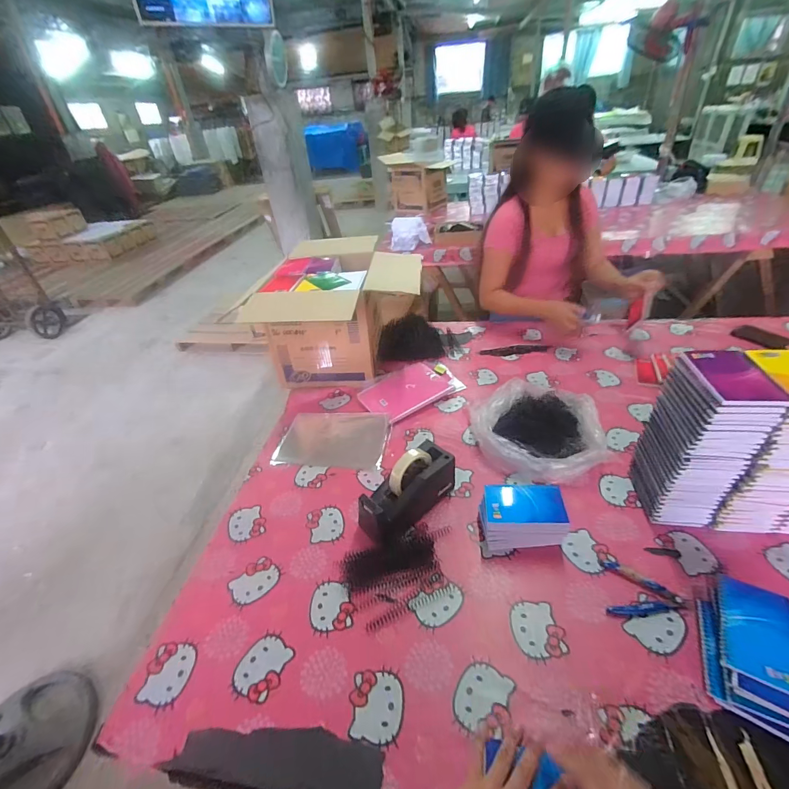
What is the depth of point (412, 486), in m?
0.696
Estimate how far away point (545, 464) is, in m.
0.809
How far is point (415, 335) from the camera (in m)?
1.192
